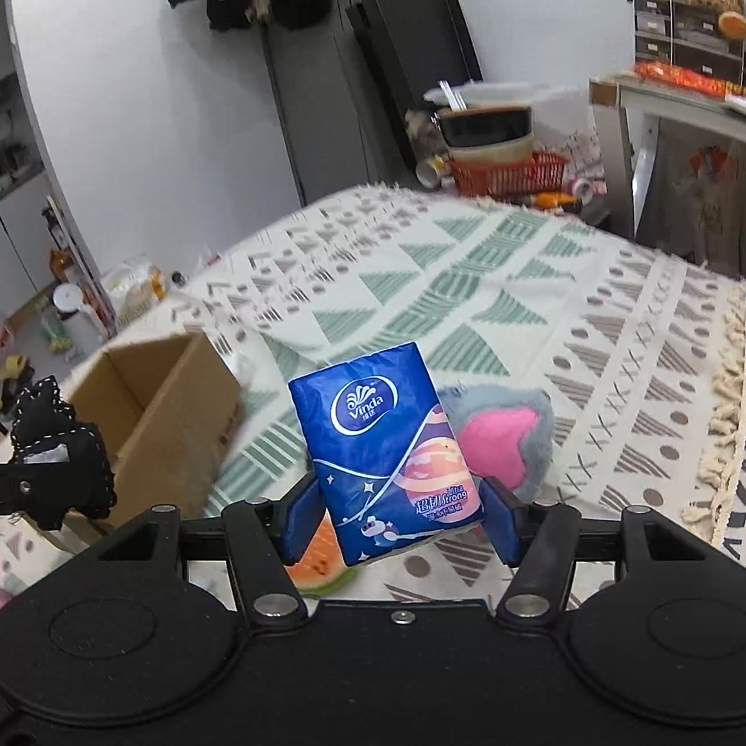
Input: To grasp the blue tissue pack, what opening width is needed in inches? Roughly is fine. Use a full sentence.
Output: Side to side, the width of the blue tissue pack is about 2in.
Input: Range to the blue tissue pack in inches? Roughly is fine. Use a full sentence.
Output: The distance from the camera to the blue tissue pack is 5in.
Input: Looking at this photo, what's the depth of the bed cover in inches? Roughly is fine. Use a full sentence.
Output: The distance from the camera to the bed cover is 13in.
